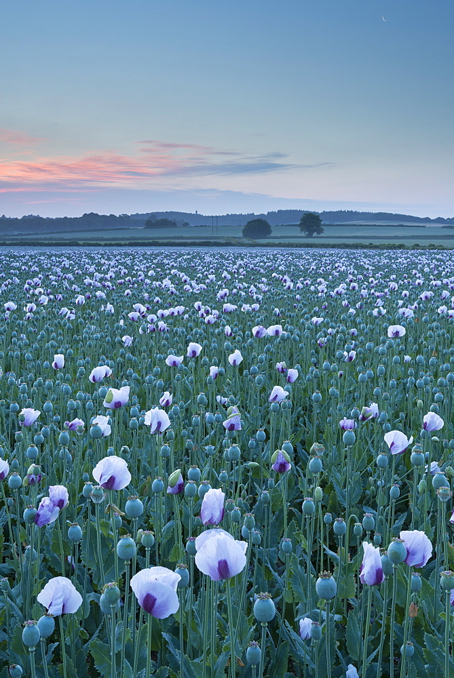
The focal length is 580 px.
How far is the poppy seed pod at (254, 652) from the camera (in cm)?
170.2
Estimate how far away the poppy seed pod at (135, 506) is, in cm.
191.3
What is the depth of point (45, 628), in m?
1.607
